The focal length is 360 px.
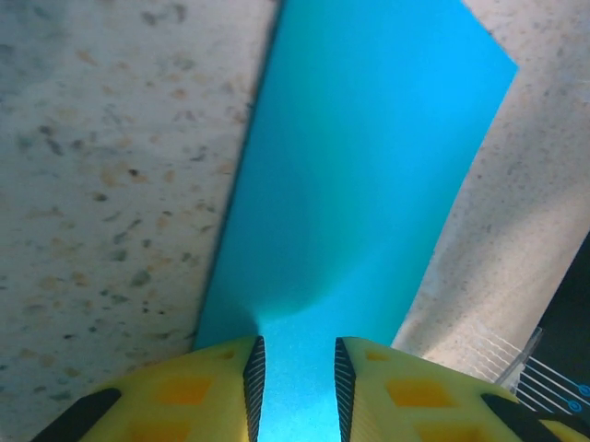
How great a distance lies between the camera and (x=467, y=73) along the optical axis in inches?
4.35

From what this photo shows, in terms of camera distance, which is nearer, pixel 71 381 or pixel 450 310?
pixel 71 381

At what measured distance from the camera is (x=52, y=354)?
0.062 meters

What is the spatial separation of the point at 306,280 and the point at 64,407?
0.199 feet

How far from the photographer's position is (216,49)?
0.058 m

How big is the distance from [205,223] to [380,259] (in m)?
0.073

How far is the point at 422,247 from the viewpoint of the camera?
0.471 feet

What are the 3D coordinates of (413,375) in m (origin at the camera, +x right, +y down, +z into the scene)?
(0.023, 0.030, 0.069)

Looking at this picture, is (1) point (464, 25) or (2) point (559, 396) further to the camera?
(2) point (559, 396)

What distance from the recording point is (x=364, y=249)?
0.115 metres

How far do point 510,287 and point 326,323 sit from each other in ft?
0.784

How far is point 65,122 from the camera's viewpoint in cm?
4.9

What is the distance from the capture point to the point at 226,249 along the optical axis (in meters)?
0.077

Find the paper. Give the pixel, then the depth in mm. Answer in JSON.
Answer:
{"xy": [370, 166], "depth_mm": 98}

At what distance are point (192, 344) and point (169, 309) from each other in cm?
1.4

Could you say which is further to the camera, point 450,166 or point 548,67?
point 548,67

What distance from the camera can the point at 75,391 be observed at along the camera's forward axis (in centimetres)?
6.7

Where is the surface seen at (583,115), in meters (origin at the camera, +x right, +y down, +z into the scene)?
(0.176, -0.064, 0.217)
